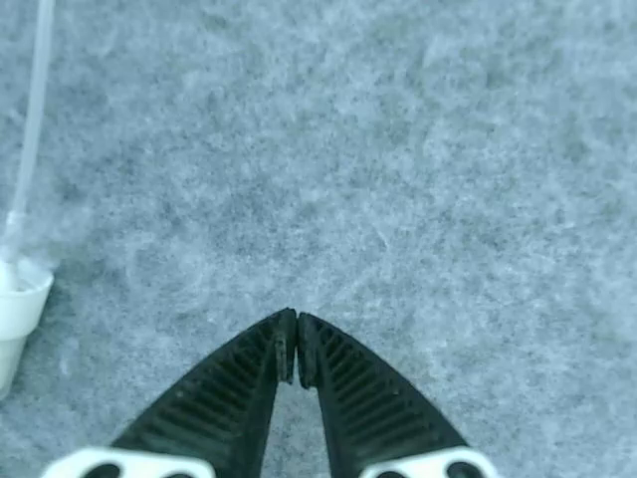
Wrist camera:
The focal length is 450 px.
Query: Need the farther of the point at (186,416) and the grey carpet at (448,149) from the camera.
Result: The grey carpet at (448,149).
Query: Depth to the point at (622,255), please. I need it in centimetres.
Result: Around 12 centimetres.
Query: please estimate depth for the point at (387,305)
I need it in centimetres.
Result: Around 13 centimetres.
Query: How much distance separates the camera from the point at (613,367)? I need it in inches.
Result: Around 5 inches.
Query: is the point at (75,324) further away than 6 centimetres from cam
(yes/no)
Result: Yes.
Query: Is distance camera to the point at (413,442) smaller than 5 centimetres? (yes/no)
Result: No.
